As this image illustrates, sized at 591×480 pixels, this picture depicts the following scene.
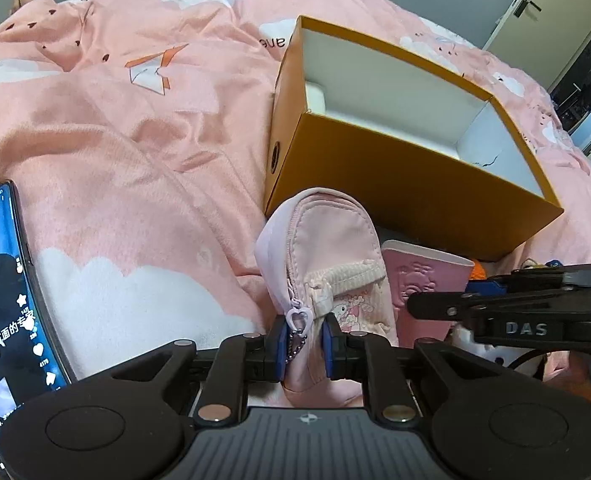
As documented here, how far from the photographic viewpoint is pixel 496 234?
287 millimetres

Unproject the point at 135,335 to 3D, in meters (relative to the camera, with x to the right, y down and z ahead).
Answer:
(-0.069, 0.040, 0.118)

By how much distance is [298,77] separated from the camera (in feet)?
0.719

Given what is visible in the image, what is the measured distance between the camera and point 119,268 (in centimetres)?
13.0

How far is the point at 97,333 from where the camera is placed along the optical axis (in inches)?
4.44

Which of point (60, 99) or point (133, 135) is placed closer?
point (60, 99)

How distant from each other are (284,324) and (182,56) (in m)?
0.384

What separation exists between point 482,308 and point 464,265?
59 millimetres

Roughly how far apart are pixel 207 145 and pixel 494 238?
308 mm

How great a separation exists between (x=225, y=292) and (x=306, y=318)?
0.050 metres

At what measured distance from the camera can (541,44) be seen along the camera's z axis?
140.0 centimetres

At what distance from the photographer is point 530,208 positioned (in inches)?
9.70

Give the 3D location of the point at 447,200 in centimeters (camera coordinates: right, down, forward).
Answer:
(13.0, -3.4, 24.6)

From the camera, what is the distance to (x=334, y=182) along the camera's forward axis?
0.761 feet

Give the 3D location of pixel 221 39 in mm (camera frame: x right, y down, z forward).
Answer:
(-119, -316, 413)

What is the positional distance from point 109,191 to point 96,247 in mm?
47

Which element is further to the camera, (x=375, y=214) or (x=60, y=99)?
(x=375, y=214)

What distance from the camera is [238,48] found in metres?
0.405

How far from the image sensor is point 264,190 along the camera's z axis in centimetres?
28.0

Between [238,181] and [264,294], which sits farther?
[238,181]

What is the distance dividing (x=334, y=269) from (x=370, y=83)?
12.60 inches

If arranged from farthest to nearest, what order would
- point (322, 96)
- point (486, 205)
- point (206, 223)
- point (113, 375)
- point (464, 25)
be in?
1. point (464, 25)
2. point (322, 96)
3. point (486, 205)
4. point (206, 223)
5. point (113, 375)

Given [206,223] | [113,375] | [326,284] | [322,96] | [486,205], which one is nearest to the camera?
[113,375]
